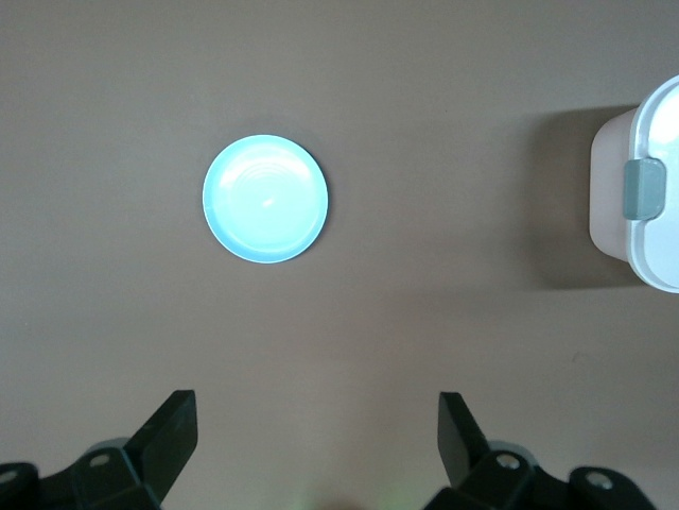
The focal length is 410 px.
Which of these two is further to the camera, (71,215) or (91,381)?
(91,381)

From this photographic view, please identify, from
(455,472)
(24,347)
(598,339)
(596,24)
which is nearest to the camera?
(455,472)

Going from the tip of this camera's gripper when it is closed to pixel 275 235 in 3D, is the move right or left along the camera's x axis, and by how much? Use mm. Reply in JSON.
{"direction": "left", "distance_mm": 91}

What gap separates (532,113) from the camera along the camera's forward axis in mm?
576

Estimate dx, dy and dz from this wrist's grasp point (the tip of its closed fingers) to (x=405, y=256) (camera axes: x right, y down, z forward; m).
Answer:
(0.105, -0.067, 0.454)

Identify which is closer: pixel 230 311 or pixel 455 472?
pixel 455 472

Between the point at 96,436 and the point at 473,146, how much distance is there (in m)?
0.771

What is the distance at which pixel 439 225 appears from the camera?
60.8 centimetres

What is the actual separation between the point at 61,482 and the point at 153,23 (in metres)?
0.653

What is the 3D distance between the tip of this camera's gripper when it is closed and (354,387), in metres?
0.512

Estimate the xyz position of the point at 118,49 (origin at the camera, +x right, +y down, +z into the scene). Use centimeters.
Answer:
(-32.6, -30.5, 59.1)

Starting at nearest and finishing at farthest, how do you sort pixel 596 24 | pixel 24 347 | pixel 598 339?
pixel 596 24 < pixel 598 339 < pixel 24 347

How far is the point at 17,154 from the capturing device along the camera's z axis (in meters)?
0.624

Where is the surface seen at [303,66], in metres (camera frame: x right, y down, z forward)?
(-0.055, -0.274, 0.582)

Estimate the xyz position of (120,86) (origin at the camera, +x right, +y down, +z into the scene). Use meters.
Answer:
(-0.327, -0.254, 0.600)

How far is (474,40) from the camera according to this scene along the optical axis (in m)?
0.565

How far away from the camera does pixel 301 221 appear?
2.008 feet

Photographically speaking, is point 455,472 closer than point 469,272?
Yes

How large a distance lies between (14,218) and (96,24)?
1.053ft

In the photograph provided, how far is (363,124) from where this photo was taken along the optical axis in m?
0.591

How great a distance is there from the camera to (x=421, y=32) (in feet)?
1.860

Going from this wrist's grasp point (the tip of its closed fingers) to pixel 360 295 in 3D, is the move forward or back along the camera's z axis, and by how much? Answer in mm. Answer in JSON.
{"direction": "forward", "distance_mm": 467}

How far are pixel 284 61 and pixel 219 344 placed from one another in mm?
440

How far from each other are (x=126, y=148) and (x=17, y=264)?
0.265 m

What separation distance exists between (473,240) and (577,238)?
0.498ft

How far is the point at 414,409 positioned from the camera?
656 millimetres

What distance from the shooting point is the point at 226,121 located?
0.600m
